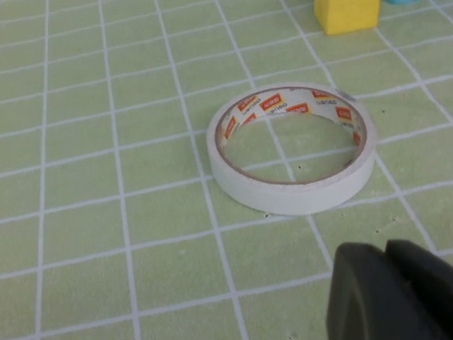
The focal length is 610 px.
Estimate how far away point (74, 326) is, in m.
0.307
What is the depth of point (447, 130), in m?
0.364
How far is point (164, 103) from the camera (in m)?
0.434
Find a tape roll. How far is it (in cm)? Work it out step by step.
Pixel: (277, 198)
Endpoints: (207, 148), (375, 148)
Size in the image = 375 - 207 = 168 px
True size ≈ 9.2 cm
Depth = focal length · true size / size in the image = 610 · 9.2 / 168 = 33.4 cm
